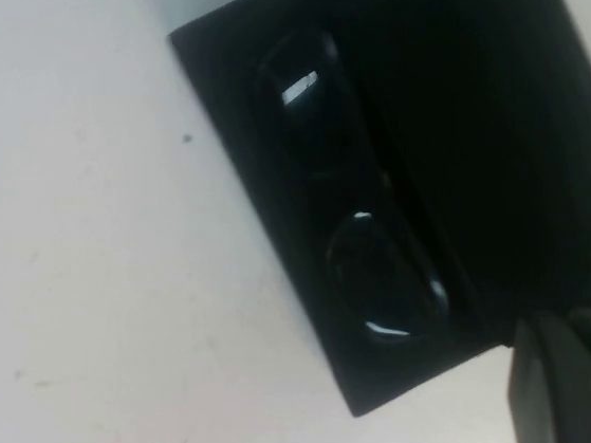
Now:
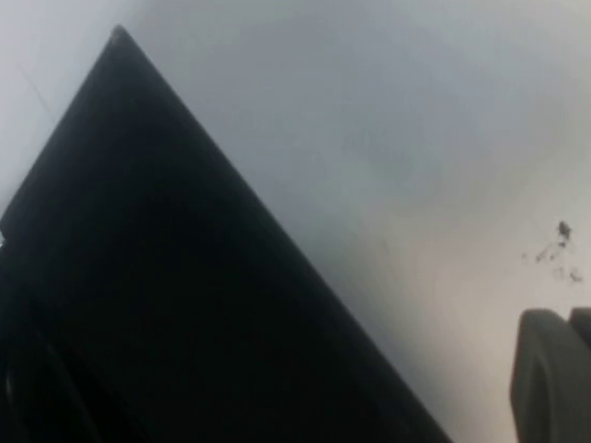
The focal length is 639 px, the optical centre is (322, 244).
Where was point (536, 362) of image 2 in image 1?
on the gripper
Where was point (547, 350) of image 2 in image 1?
on the gripper
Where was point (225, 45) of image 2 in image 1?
out of view
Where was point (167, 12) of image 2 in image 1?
out of view
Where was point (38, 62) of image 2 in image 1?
out of view
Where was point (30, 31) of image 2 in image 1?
out of view
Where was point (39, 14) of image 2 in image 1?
out of view
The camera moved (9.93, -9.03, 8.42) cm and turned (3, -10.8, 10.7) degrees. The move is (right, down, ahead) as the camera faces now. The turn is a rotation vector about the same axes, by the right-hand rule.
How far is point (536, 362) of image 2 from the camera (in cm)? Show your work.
Match in image 1: it moves with the camera, so can't triangulate
Depth: about 10.5 cm
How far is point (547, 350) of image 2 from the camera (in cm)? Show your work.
Match in image 1: it moves with the camera, so can't triangulate
Depth: about 9.9 cm
